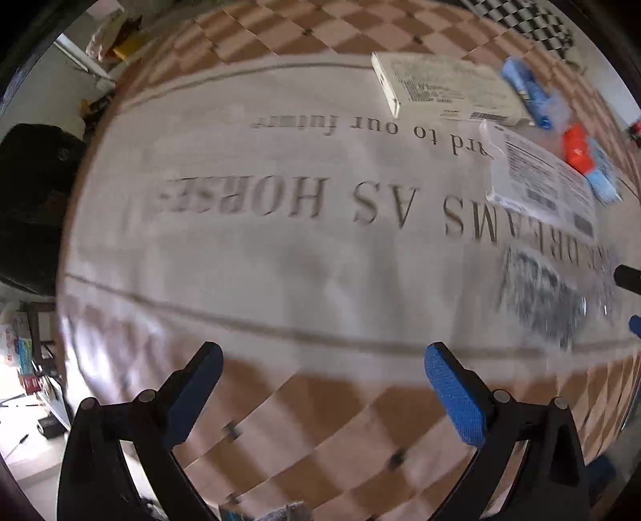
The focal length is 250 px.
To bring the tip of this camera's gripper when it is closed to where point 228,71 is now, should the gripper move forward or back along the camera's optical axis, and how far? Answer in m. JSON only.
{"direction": "forward", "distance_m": 0.022}

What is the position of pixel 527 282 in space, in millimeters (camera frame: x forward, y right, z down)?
(111, 125, 6)

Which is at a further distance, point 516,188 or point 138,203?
point 138,203

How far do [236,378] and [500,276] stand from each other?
16.1 cm

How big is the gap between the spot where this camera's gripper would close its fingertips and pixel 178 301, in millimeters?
89

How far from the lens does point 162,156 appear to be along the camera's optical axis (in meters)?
0.15

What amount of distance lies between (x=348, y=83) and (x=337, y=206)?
0.10m

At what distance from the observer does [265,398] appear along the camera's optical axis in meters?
0.12

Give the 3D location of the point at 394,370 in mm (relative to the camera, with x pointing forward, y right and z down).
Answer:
(115, 37, 50)

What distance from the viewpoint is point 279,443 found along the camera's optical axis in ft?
0.38

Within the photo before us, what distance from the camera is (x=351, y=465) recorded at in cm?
11.1

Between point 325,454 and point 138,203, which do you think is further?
point 138,203

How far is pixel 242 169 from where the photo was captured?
0.446 feet

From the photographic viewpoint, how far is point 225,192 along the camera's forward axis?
13.5 cm

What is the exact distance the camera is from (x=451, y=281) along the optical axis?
11.7 centimetres

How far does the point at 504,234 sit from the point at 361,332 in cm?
10.4

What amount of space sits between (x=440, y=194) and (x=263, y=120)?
12.2cm

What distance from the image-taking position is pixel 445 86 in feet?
0.42

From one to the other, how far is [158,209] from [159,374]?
11.3 cm

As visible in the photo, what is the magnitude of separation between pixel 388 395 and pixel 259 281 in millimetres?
91

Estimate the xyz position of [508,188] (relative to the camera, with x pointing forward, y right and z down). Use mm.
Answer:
(118, 120, -54)

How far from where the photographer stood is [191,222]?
136 millimetres

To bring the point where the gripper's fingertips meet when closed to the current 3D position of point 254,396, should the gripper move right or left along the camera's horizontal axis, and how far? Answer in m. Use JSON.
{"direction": "left", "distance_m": 0.037}

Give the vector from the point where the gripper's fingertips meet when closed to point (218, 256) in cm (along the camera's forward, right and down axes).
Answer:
(0.0, -5.8, -4.4)

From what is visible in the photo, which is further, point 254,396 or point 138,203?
point 138,203
